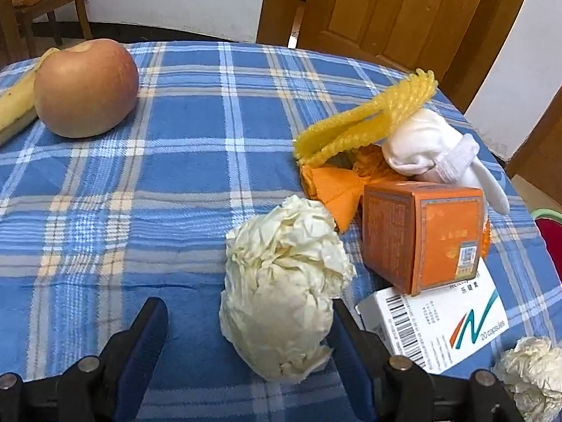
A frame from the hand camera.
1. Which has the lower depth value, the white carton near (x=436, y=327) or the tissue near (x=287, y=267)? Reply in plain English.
The nearer to the camera, of the white carton near (x=436, y=327) and the tissue near (x=287, y=267), is the tissue.
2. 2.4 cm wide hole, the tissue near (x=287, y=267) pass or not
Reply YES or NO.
NO
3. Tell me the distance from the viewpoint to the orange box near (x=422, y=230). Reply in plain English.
The distance from the camera to the orange box near (x=422, y=230) is 10.6 cm.
